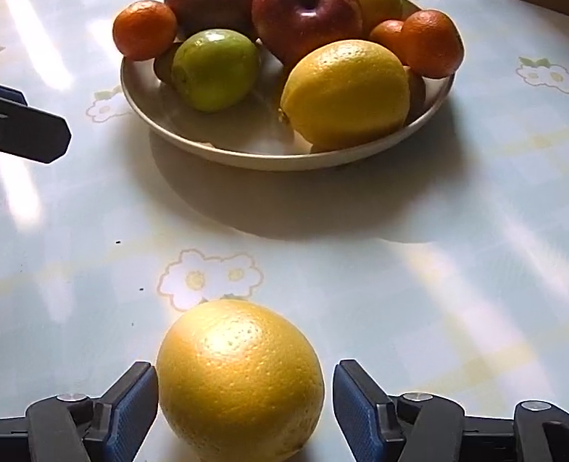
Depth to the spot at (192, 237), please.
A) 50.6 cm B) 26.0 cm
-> B)
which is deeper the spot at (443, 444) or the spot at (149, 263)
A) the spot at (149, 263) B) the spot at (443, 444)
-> A)
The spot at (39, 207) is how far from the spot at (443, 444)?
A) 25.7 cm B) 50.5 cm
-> A)
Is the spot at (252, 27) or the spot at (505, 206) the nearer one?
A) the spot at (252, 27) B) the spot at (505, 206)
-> B)
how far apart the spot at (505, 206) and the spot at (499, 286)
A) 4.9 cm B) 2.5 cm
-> A)
